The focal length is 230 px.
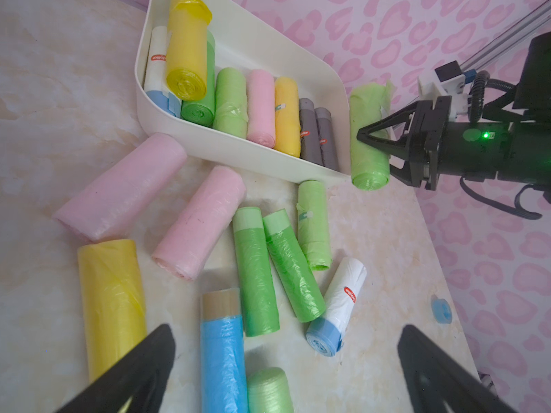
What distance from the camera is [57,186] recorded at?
24.5 centimetres

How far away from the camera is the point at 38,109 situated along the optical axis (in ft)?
0.85

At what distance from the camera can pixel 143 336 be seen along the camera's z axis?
20.8 centimetres

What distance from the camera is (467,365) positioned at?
0.52m

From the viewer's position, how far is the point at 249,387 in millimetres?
243

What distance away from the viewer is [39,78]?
26.9 cm

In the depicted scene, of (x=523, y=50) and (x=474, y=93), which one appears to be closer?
(x=474, y=93)

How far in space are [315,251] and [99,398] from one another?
291 millimetres

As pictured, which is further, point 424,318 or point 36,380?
point 424,318

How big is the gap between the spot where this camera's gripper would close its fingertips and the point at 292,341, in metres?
0.25

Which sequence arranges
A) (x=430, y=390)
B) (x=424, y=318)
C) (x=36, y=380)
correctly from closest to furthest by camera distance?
(x=430, y=390), (x=36, y=380), (x=424, y=318)

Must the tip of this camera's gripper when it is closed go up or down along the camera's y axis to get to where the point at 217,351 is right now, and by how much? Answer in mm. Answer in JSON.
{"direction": "down", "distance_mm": 84}

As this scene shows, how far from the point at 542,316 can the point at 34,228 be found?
902mm

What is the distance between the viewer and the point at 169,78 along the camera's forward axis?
0.28m

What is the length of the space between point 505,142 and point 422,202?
0.58 m

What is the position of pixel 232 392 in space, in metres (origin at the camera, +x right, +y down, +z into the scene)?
(-0.040, 0.167, 0.224)

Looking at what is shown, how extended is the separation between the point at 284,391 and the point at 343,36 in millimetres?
606

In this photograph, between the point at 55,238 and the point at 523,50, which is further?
the point at 523,50

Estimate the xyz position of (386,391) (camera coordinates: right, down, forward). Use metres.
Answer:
(0.184, 0.285, 0.372)

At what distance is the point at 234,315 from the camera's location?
24.9 centimetres

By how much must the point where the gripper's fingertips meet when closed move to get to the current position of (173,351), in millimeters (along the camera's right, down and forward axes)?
(-47, 6, 2)

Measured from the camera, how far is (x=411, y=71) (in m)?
0.61

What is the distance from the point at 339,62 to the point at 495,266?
0.63 metres

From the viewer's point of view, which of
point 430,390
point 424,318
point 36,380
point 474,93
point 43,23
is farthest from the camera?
point 424,318

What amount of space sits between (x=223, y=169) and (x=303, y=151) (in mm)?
162

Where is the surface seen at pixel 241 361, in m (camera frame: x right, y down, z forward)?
(-0.035, 0.149, 0.241)

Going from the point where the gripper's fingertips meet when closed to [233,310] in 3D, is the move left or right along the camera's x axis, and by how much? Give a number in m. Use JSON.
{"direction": "left", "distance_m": 0.049}
